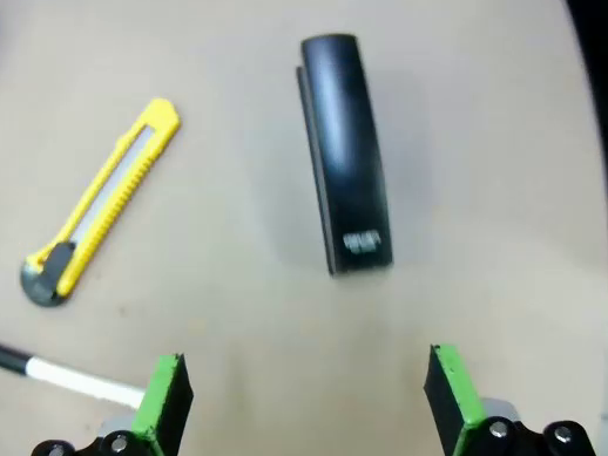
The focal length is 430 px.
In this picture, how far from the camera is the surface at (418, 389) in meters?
~0.222 metres
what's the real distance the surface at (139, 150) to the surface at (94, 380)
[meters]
~0.141 metres
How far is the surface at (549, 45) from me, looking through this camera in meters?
~0.242 metres
